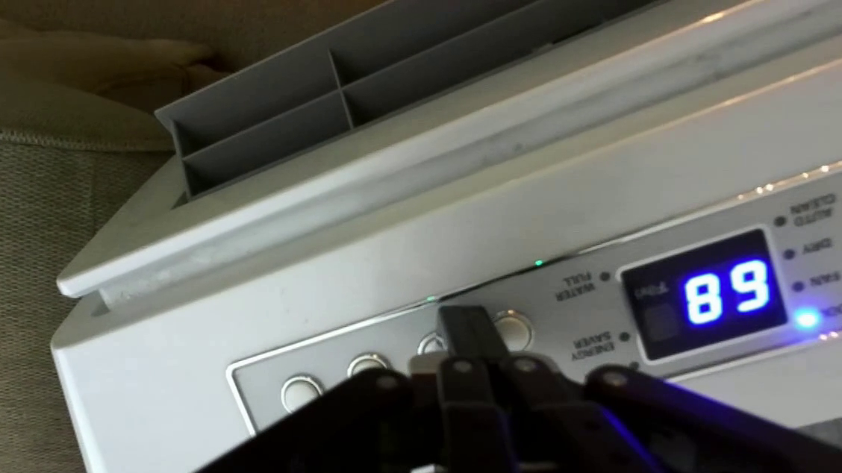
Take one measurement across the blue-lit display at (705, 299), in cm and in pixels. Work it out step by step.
Physical size: about 3.0 cm
Edge pixels: (691, 250), (719, 342)
Size in the image = sqrt((719 - 691)^2 + (342 - 250)^2) = 96 px
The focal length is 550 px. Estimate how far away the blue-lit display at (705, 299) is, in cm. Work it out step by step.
Distance from the camera = focal length * physical size / size in the image = 550 * 3.0 / 96 = 17.2 cm
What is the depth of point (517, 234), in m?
0.172
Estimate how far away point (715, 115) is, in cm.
15.4
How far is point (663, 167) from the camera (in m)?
0.160
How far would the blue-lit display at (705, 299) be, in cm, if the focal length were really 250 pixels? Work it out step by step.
Distance from the camera = focal length * physical size / size in the image = 250 * 3.0 / 96 = 7.8 cm
